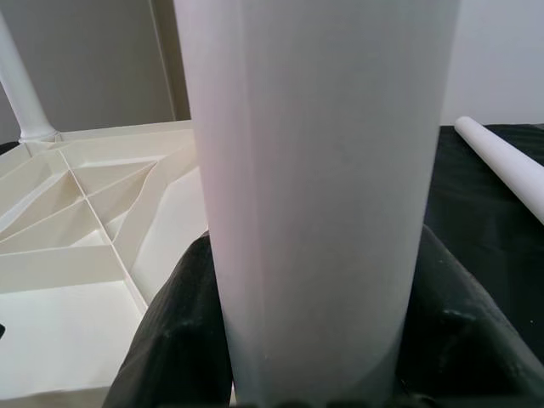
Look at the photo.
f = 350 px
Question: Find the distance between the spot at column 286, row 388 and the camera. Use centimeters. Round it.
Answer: 6

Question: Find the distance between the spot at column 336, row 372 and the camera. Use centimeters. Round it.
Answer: 6

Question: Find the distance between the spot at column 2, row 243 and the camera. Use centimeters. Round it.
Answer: 25

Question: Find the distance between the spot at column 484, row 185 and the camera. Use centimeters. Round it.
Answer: 35

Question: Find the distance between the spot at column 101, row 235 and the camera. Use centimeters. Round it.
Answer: 27

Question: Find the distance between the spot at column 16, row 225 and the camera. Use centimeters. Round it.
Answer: 28

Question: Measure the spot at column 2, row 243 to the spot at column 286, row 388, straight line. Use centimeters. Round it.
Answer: 27

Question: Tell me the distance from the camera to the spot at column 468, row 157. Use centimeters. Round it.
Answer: 41

